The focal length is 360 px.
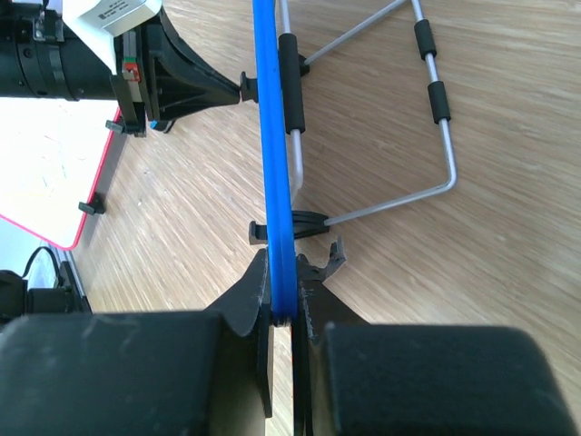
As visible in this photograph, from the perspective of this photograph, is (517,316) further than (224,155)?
No

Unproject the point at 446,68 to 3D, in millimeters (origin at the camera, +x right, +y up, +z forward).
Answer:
(102, 98, 233)

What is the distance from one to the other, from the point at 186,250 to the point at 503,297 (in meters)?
0.327

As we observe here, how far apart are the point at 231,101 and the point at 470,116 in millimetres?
211

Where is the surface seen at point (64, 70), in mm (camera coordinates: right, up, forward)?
(-157, 102, 242)

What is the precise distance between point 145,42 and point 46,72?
72mm

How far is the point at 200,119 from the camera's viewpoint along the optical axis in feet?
1.429

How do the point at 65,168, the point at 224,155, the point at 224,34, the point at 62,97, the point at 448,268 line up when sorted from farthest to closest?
the point at 65,168, the point at 224,34, the point at 224,155, the point at 62,97, the point at 448,268

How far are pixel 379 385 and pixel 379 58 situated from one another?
27.6cm

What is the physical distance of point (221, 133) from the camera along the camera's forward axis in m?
0.399

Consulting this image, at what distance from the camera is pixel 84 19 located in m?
0.188

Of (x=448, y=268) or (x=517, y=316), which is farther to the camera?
(x=448, y=268)

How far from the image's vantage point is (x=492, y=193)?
20.3cm

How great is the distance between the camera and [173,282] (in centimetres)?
42.4

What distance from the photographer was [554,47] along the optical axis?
0.633 feet

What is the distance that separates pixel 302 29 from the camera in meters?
0.332

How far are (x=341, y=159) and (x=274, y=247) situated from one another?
188 mm

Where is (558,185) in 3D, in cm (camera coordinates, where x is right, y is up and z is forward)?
(13.9, 1.7, 18.3)

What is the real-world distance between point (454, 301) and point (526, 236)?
5.3cm

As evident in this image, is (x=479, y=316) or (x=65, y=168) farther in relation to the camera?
(x=65, y=168)

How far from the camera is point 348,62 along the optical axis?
0.951ft

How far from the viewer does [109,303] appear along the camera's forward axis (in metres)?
0.544

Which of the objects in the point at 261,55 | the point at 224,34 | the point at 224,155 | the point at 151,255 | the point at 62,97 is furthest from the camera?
the point at 151,255
